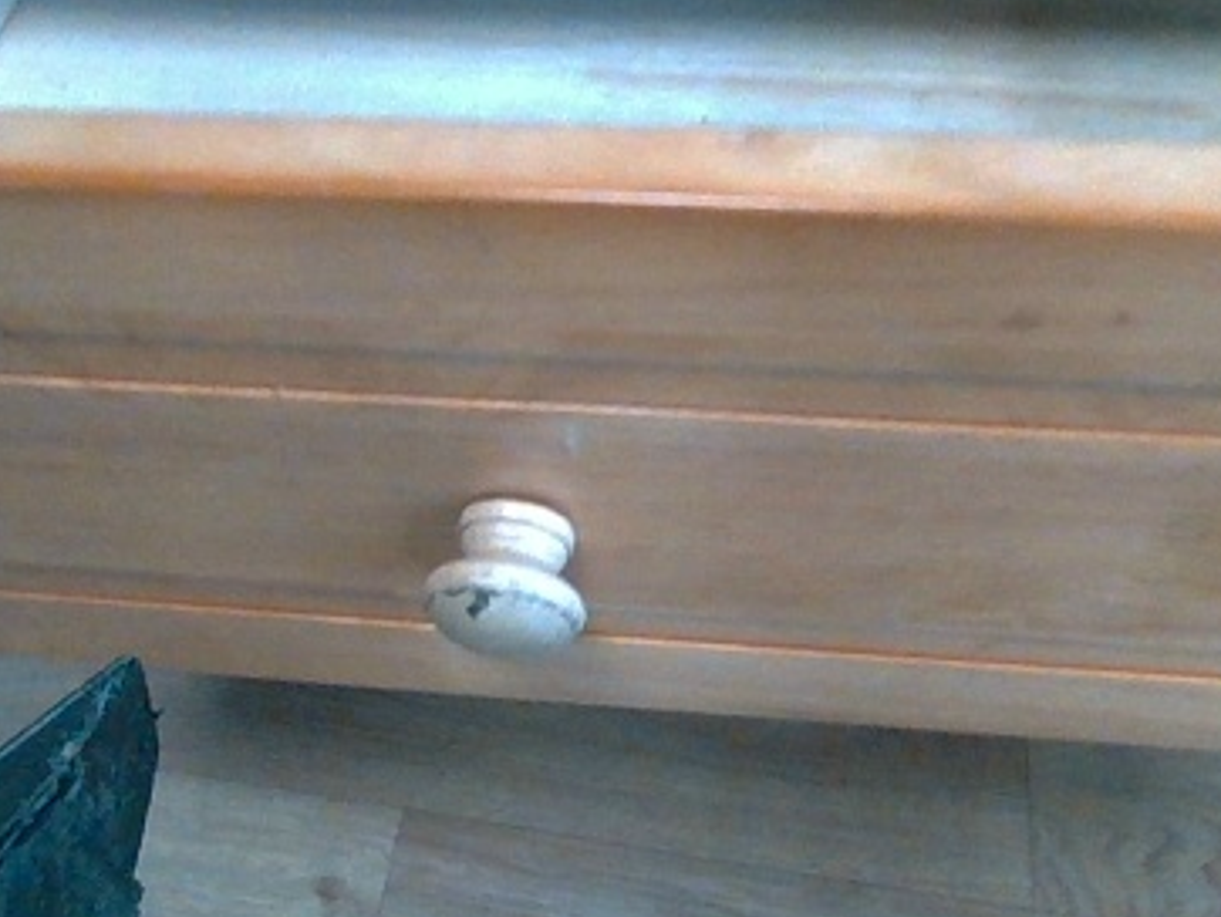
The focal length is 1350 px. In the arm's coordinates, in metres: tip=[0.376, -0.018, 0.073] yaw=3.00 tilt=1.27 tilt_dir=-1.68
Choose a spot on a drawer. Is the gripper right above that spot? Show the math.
Drawer: pixel (993, 163)
Spot straight below the gripper: below the image
Gap right in the image ≈ 0.039 m
Gap up in the image ≈ 0.072 m
Image right, in the arm's axes = (cos(yaw), sin(yaw)) = (cos(3.00), sin(3.00)) = (-0.990, 0.141)
Image up, in the arm's axes = (-sin(yaw), cos(yaw)) = (-0.141, -0.990)
Move = gap right × image right + gap up × image up = 0.039 × (-0.990, 0.141) + 0.072 × (-0.141, -0.990) = (-0.049, -0.066) m
New position = tip + move = (0.376, -0.018) + (-0.049, -0.066) = (0.327, -0.084) m
Length of the move = √((-0.049)² + (-0.066)²) = 0.082 m
Lined up (within 0.02 m)? 0.082 ≥ 0.02, so no
